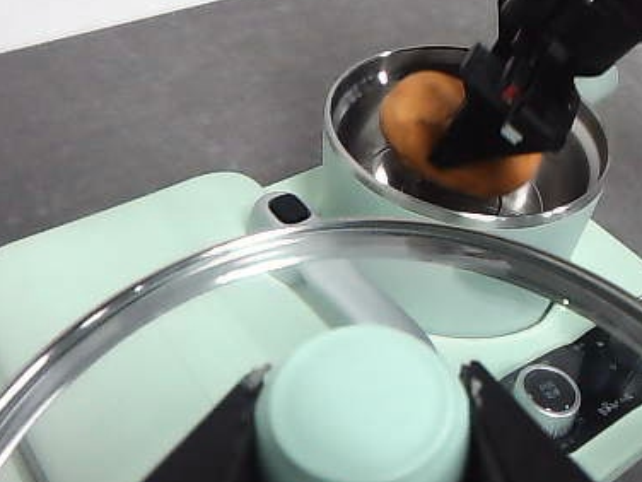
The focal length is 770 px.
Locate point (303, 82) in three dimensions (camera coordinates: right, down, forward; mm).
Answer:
(-16, -139, 678)

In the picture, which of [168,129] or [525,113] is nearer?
[525,113]

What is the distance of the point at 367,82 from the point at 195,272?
11.93 inches

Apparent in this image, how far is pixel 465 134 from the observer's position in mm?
404

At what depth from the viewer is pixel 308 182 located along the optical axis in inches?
19.60

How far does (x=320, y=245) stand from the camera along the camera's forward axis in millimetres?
184

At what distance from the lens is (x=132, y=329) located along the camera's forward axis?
173 millimetres

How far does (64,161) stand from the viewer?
587mm

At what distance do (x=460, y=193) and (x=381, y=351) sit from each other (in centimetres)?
32.3

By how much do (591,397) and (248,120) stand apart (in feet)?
1.193

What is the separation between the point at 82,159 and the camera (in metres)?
0.590

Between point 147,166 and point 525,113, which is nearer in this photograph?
point 525,113

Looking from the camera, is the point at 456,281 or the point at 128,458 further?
the point at 456,281

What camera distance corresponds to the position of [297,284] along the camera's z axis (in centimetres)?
39.3

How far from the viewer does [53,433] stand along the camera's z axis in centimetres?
33.7

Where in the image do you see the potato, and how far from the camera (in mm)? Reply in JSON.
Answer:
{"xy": [429, 115], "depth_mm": 422}

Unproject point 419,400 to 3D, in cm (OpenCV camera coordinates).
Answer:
(1.4, 2.2, 10.8)

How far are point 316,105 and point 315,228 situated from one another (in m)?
0.485

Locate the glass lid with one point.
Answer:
[487,250]
